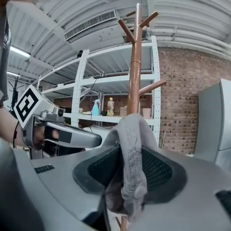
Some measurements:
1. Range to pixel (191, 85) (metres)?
The depth is 0.898 m.
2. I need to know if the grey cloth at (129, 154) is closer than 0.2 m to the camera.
Yes.
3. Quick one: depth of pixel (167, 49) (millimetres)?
The depth is 1027 mm.
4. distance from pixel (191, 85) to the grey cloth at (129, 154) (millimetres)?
Roughly 1628 mm in a straight line.
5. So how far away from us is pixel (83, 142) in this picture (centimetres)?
It's about 14.2 cm away.
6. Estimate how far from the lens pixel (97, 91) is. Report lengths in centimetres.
129.6 cm.
